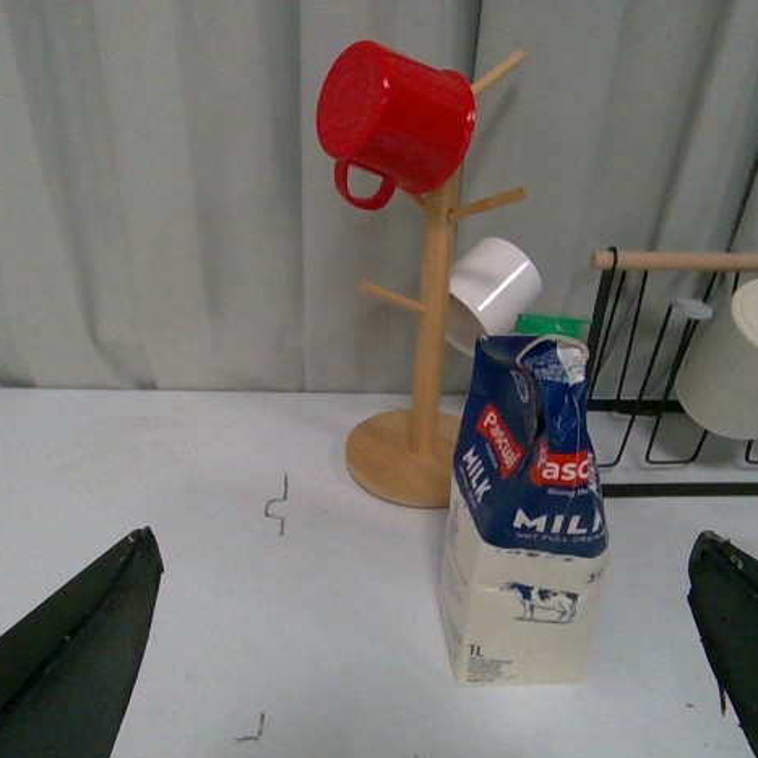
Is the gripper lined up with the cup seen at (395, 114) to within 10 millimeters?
No
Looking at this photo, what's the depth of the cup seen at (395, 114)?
Its depth is about 347 millimeters.
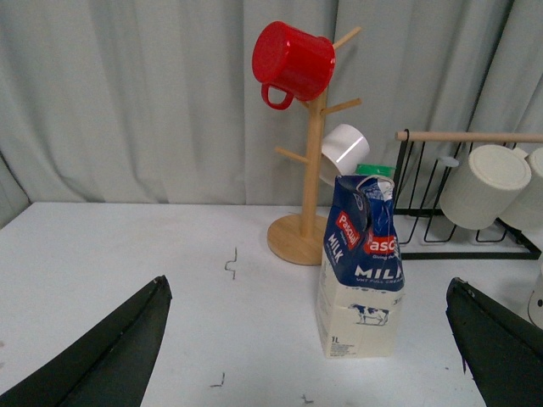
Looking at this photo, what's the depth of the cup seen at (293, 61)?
Its depth is about 348 millimeters.
